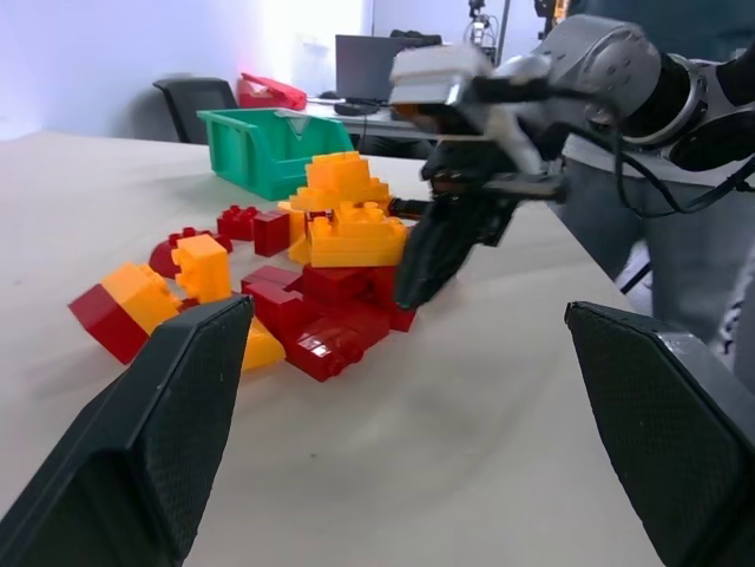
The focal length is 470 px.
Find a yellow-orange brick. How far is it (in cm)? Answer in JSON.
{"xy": [201, 259], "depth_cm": 23.7}
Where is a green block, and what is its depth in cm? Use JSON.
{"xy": [263, 150], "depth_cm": 54.1}
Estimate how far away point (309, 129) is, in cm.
69.0
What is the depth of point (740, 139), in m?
0.305
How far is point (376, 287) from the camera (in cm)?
28.6
